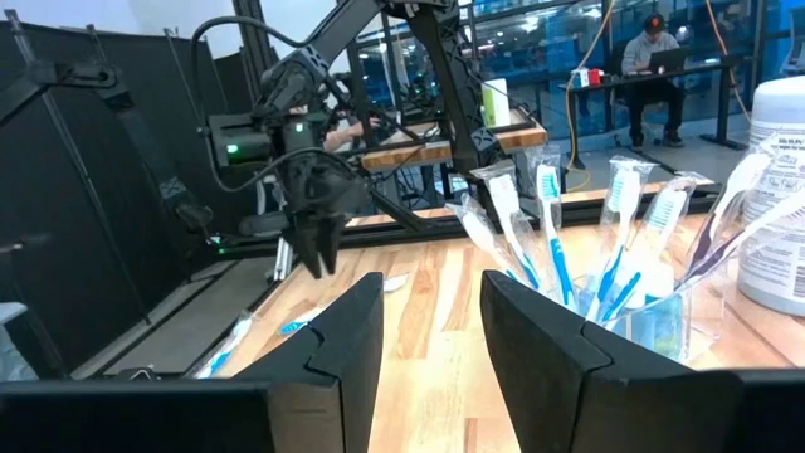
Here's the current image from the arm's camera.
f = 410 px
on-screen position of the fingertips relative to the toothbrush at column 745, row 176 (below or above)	Below.
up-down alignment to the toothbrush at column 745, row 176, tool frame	Down 0.020 m.
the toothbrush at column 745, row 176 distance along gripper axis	0.209 m.
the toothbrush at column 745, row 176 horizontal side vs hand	Right.
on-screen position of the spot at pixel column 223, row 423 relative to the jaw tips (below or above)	Below.
